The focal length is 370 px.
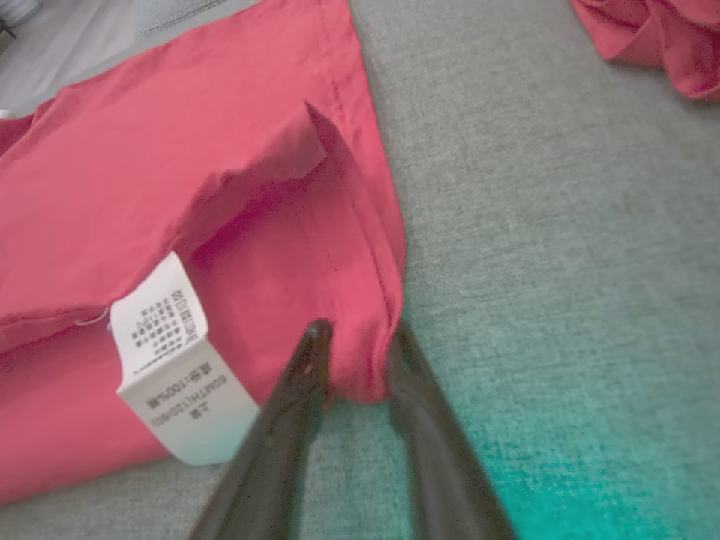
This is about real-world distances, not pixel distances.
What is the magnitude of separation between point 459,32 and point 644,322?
13.2 centimetres

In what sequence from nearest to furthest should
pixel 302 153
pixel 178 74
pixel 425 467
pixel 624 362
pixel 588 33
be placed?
pixel 425 467 < pixel 624 362 < pixel 302 153 < pixel 588 33 < pixel 178 74

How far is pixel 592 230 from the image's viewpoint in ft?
0.329

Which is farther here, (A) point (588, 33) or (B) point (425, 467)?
(A) point (588, 33)

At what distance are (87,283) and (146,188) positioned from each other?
0.151 ft

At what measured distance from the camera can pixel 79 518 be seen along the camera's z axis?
0.099 metres

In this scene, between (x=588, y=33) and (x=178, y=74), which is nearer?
(x=588, y=33)

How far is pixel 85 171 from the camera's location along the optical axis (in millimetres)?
176

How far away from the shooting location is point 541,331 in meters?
0.091

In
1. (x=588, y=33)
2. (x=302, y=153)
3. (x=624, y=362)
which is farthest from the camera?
(x=588, y=33)

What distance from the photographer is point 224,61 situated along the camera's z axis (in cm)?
19.2

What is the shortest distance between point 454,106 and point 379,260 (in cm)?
6.8

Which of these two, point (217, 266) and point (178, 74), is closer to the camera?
point (217, 266)

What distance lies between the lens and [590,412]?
3.19 inches

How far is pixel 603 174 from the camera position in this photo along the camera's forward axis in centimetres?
10.7

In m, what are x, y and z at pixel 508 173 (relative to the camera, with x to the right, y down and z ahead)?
(0.045, -0.029, 0.115)

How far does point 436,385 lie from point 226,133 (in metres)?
0.136

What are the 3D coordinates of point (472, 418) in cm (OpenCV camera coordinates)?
(2.7, 3.6, 8.6)

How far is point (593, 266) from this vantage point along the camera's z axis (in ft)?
0.314

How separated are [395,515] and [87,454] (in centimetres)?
9.1

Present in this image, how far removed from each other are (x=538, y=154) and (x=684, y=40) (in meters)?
0.053

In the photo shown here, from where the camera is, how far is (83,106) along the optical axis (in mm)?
213

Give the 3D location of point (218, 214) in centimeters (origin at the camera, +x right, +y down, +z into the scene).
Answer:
(-4.3, -1.7, 11.3)
